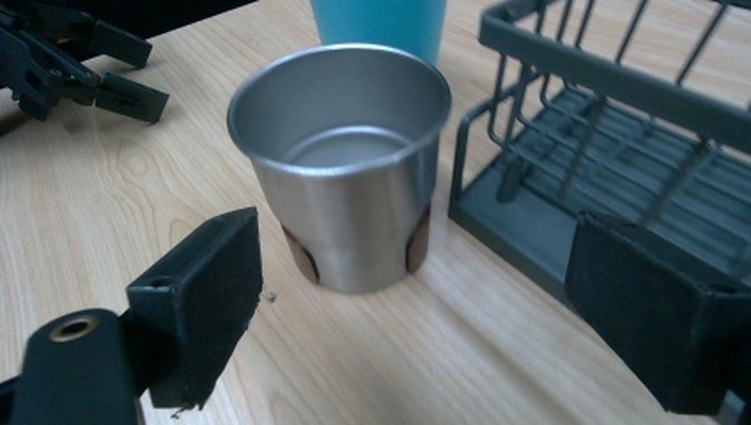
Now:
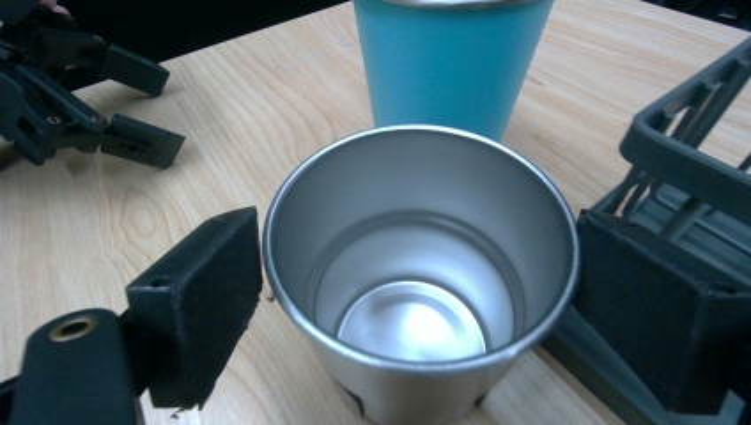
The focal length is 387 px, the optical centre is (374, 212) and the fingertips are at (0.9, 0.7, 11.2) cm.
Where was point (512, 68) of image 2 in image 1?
[430, 3]
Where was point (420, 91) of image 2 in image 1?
[358, 29]
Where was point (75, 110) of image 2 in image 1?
[72, 67]
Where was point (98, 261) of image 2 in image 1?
[99, 195]
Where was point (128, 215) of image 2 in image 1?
[122, 160]
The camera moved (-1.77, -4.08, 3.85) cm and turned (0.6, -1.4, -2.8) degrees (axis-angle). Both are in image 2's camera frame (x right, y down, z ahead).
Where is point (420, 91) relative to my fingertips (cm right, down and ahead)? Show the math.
Match in image 1: (358, 29)
Lens distortion: small
With the camera's turn undone = (358, 29) rotated by (-0.6, 1.4, 2.8) degrees = (376, 34)
Disparity in y = 34 - 91 = -57 px
Pixels from centre = 34 - 212 = -178 px
Depth = (focal length × move down - pixels from centre × move ahead) / disparity = (387 × (-4.08) - (-178) × 3.85) / (-57) = (-1578.96 - (-685.3)) / (-57) = -893.66 / (-57) = 15.7 cm
Right of the camera = (x - centre x) × depth / focal length = (420 - 374) × 15.7 / 387 = 1.9 cm
Down from the camera = (y - centre y) × depth / focal length = (91 - 212) × 15.7 / 387 = -4.9 cm
Offset = (right, down, depth) - fingertips = (1.9, -4.9, 15.7) - (0.9, 0.7, 11.2) = (1.0, -5.6, 4.5) cm
Between the fingers? no
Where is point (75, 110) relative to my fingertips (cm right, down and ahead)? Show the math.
Match in image 1: (72, 67)
Lens distortion: small
With the camera's turn undone = (72, 67) rotated by (-0.6, 1.4, 2.8) degrees = (95, 60)
Disparity in y = 60 - 110 = -50 px
Pixels from centre = 60 - 212 = -152 px
Depth = (focal length × move down - pixels from centre × move ahead) / disparity = (387 × (-4.08) - (-152) × 3.85) / (-50) = (-1578.96 - (-585.2)) / (-50) = -993.76 / (-50) = 19.9 cm
Right of the camera ≈ -15.6 cm
Down from the camera ≈ -5.3 cm
Offset = (right, down, depth) - fingertips = (-15.6, -5.3, 19.9) - (0.9, 0.7, 11.2) = (-16.5, -6.0, 8.7) cm
Between the fingers? no
